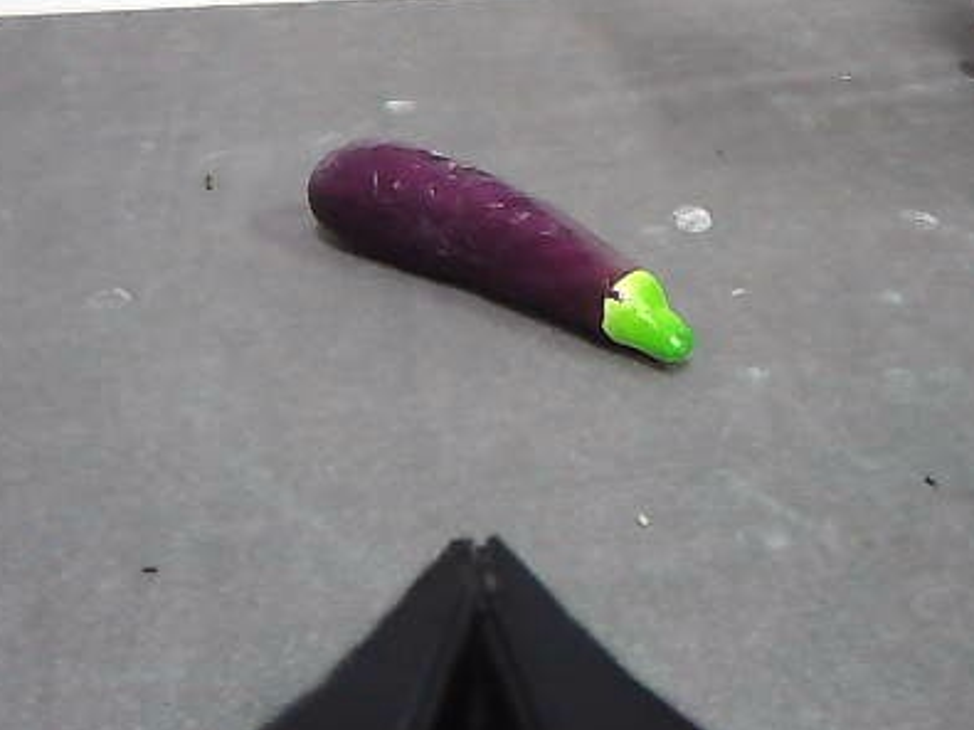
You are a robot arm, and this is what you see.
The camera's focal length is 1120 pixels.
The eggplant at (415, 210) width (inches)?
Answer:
1.5 inches.
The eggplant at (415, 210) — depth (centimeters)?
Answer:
40.1 centimeters.
